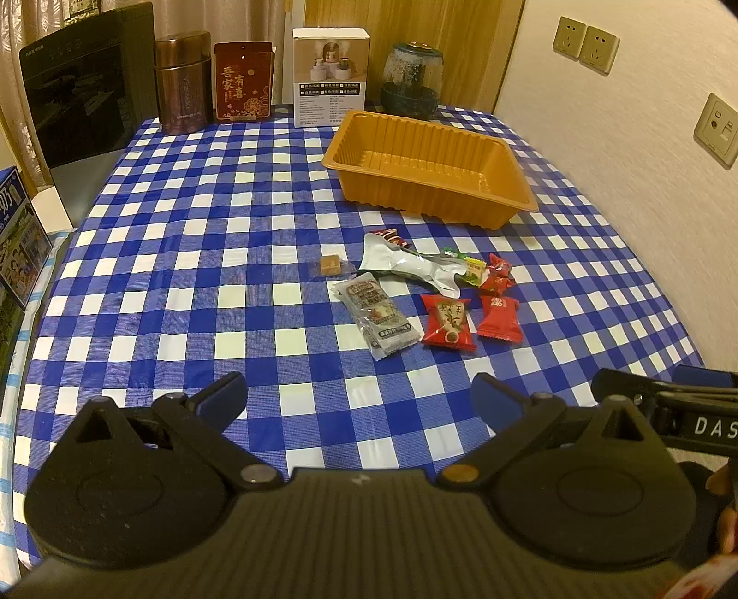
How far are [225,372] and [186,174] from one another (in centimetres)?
34.8

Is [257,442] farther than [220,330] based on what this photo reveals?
No

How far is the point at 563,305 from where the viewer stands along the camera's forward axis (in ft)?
1.21

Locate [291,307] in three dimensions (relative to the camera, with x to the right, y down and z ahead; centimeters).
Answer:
(-6.6, 1.5, 32.8)

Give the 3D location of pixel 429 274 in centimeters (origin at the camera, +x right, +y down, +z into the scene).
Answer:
(7.1, -1.7, 34.9)

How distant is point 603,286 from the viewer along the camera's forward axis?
40.0 centimetres

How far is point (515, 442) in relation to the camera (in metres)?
0.07

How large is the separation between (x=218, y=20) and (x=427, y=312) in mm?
1547

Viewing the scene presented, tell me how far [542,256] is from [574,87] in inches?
16.96

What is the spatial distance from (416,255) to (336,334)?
0.12m

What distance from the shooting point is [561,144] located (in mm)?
601

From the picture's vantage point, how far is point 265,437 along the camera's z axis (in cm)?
24.2

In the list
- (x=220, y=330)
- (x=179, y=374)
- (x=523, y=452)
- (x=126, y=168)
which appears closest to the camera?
(x=523, y=452)

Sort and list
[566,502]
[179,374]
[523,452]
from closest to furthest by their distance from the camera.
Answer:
[566,502] → [523,452] → [179,374]

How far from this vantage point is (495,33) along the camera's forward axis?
61.1cm

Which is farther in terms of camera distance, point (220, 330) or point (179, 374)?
point (220, 330)

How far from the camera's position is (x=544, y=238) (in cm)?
45.2

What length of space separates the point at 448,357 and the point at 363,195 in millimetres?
236

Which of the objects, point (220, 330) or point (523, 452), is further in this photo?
point (220, 330)

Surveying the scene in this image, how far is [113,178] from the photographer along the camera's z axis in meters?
0.43

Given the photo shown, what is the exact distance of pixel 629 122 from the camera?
1.360 ft

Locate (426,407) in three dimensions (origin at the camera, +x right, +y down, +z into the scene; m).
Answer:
(0.055, 0.098, 0.273)

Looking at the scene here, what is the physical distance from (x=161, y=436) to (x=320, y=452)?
188mm
